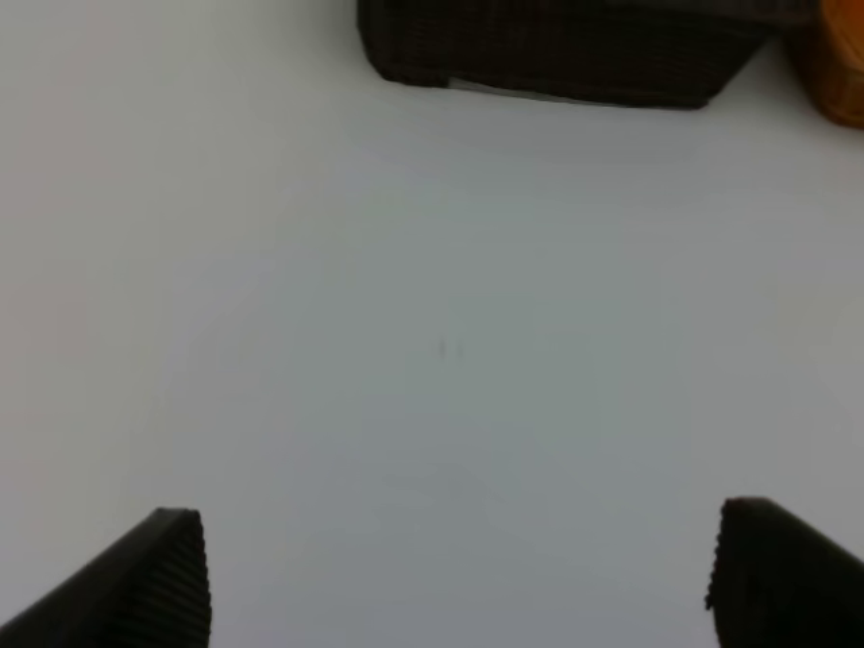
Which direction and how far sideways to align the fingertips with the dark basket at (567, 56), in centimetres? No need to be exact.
For the dark basket at (567, 56): 8 centimetres to the right.
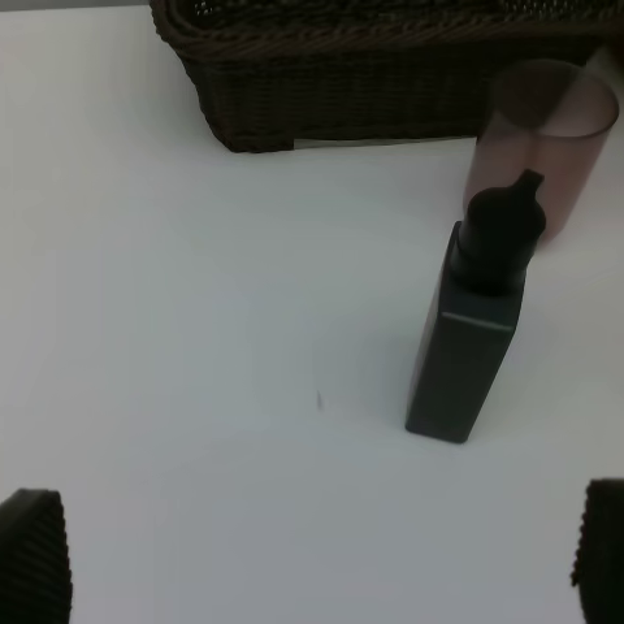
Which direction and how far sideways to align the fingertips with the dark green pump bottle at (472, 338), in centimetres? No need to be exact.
For the dark green pump bottle at (472, 338): 7 centimetres to the right.
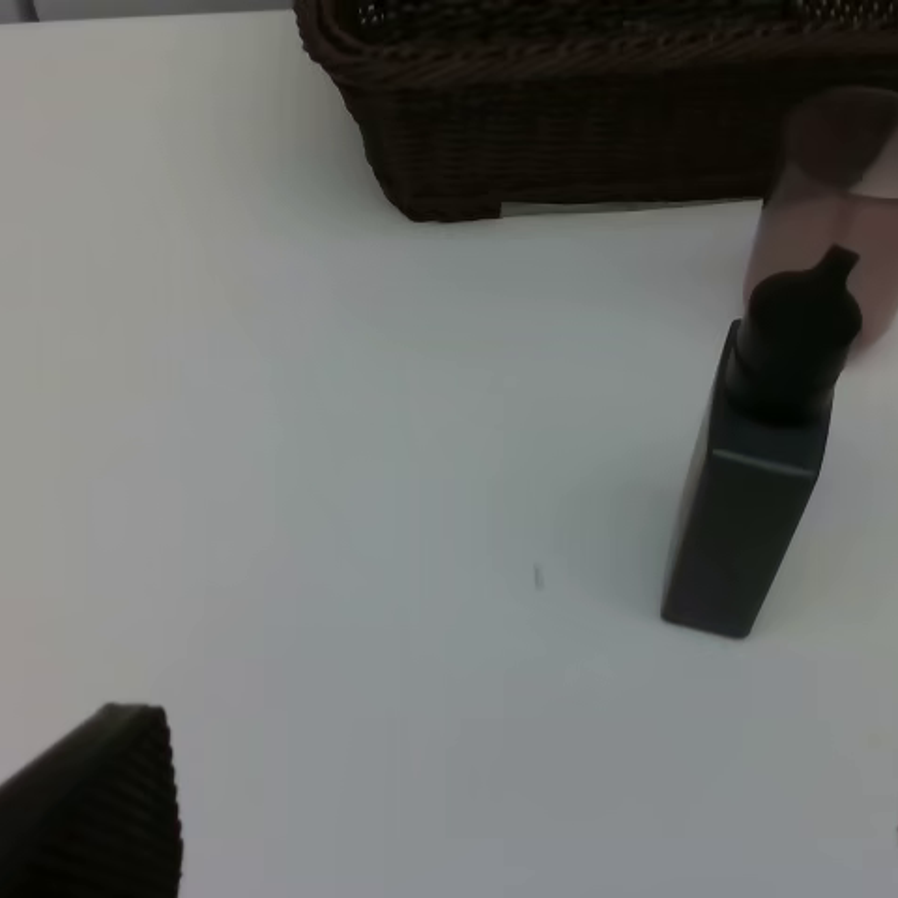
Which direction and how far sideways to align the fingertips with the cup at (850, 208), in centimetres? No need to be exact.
For the cup at (850, 208): 12 centimetres to the right.
